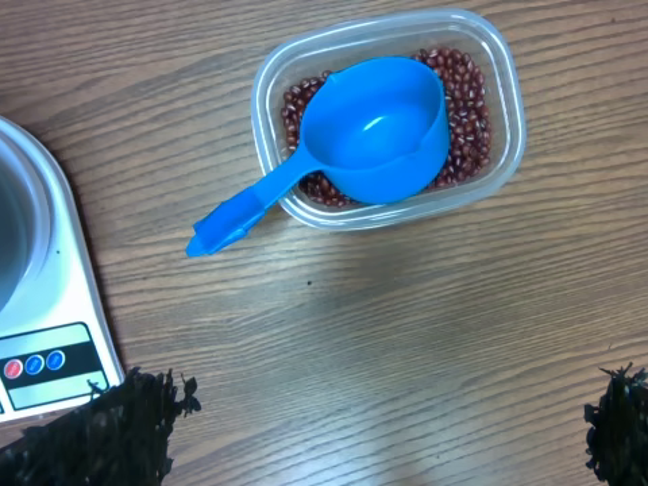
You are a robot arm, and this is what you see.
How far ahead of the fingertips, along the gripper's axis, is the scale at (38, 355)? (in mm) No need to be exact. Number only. 169
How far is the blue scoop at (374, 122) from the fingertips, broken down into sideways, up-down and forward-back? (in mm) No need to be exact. 13 to the left; 21 up; 235 forward
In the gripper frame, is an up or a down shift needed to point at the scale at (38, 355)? down
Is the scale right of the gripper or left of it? left
